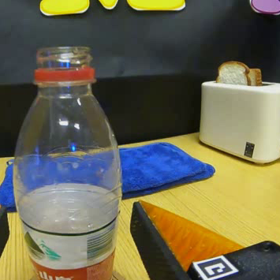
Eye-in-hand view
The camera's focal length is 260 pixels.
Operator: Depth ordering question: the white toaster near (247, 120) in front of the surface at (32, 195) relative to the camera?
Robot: no
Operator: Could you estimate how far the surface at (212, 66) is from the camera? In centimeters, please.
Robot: approximately 55.9 cm
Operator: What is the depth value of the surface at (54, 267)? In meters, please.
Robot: approximately 0.116 m
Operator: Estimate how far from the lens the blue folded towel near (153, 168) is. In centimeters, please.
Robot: approximately 39.9 cm
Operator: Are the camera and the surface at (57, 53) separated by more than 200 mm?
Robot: no
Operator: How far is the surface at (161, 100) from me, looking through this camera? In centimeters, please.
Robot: approximately 56.0 cm
